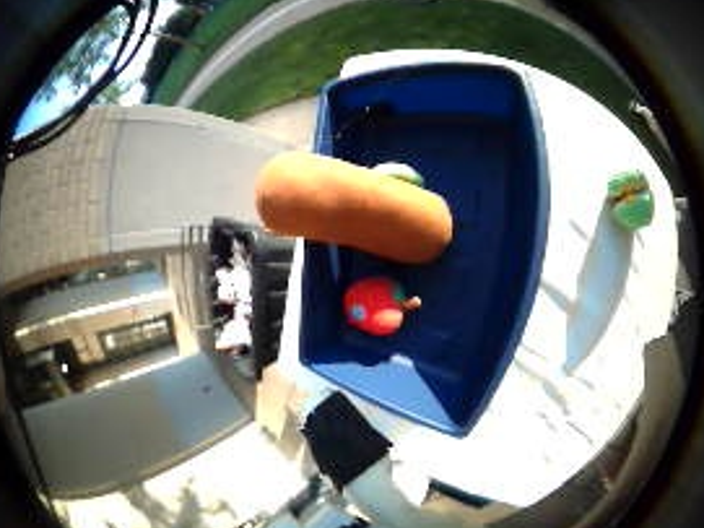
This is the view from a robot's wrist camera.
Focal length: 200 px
### Before I do anything, I need to know how wide the red round plush toy @ (x=375, y=305) is. No need to be exact. Say it as you would aloud.
eight centimetres

### Give me the depth of the red round plush toy @ (x=375, y=305). No need to be exact. Say it as you would aloud.
twenty-two centimetres

### the depth at the long orange sausage-shaped plush toy @ (x=357, y=206)? No need to be exact. Say it as you would aloud.
fifteen centimetres

### I need the actual distance from the red round plush toy @ (x=375, y=305) to the long orange sausage-shaped plush toy @ (x=357, y=206), not the on-screen one. No need to be exact. Say it as you would aloud.
twelve centimetres

